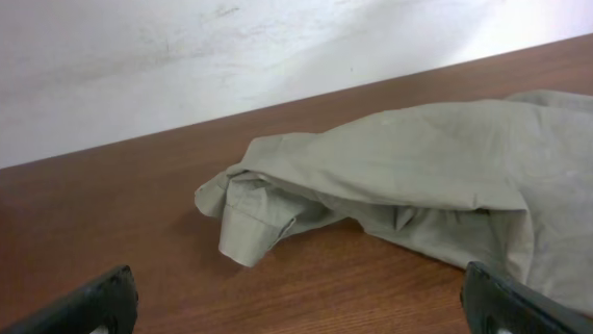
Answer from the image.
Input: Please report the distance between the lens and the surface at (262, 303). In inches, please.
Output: 11.0 in
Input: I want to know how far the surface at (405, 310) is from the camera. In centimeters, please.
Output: 25.0 cm
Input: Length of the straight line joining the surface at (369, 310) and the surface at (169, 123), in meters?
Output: 0.501 m
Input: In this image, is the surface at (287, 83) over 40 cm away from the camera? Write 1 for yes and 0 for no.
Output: 1
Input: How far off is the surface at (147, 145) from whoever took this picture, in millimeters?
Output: 591 mm
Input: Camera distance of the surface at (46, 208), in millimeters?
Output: 482 mm
